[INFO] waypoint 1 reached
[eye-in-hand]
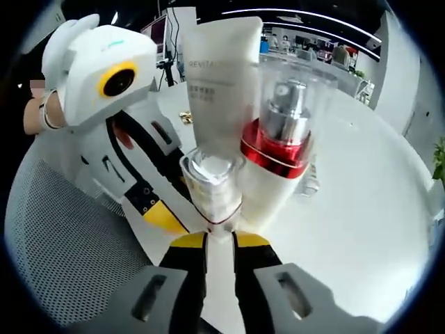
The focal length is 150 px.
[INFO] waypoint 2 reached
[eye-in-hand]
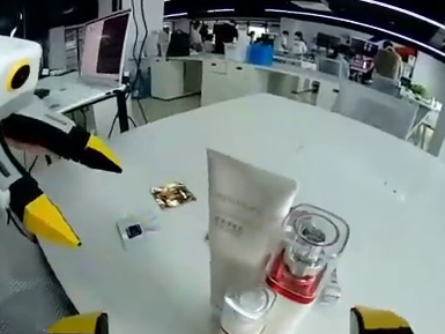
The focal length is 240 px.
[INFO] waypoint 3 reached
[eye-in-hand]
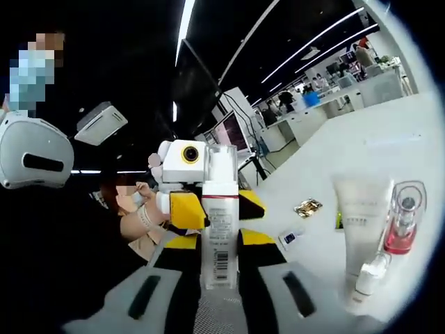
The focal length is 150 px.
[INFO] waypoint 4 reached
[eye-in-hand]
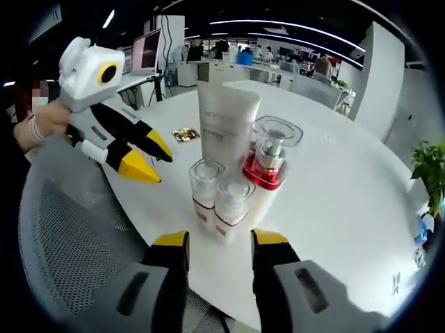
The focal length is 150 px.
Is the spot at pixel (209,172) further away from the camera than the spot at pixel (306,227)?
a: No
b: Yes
a
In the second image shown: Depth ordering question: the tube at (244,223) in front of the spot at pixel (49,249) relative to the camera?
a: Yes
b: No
a
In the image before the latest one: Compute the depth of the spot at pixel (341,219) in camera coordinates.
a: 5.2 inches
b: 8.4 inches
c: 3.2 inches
b
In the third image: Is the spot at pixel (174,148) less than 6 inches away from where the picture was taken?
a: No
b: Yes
a
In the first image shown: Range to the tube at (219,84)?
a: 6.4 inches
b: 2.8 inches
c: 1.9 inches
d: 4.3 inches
b
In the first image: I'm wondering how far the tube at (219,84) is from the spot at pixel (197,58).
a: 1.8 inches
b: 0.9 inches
b
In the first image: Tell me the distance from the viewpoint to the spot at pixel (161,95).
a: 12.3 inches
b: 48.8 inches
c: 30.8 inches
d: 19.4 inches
d
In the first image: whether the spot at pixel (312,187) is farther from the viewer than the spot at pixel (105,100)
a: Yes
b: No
a
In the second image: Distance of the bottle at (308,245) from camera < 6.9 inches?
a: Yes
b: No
a
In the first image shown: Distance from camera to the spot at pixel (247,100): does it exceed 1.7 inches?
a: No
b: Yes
b
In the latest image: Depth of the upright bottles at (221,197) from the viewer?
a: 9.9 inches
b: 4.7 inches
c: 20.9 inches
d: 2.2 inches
b
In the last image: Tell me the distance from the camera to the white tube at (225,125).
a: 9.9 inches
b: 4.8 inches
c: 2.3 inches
b
